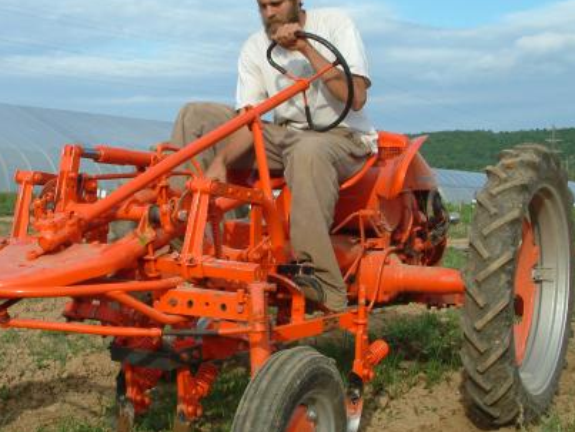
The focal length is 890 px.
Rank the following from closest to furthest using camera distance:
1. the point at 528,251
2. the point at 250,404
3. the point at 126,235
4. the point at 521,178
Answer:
the point at 250,404 < the point at 126,235 < the point at 521,178 < the point at 528,251

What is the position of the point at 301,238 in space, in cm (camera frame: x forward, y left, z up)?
(403, -6, -10)

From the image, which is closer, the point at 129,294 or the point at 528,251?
the point at 129,294

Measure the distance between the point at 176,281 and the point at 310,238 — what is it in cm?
85

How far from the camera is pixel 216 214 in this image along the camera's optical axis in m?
3.65

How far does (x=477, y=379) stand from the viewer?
411 centimetres

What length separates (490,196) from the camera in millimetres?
4254

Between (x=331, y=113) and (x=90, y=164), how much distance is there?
2433 centimetres

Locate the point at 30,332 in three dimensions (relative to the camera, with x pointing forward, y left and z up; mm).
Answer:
(6533, 1900, -866)

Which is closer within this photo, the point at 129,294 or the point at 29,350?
the point at 129,294

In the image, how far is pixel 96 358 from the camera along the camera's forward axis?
18.8 feet

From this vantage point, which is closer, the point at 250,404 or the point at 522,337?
the point at 250,404

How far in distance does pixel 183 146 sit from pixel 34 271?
1325 mm

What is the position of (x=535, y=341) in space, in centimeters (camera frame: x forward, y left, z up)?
(502, -138, -70)

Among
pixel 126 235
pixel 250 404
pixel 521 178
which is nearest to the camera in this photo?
pixel 250 404

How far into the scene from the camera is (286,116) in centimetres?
471

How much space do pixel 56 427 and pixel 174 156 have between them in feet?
5.45

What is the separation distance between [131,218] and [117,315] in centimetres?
45

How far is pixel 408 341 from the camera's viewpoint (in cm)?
639

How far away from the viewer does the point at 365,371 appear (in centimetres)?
394

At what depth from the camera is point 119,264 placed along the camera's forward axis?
3.39 meters

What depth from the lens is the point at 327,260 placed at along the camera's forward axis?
4046 millimetres

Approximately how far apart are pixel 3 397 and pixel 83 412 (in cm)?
54
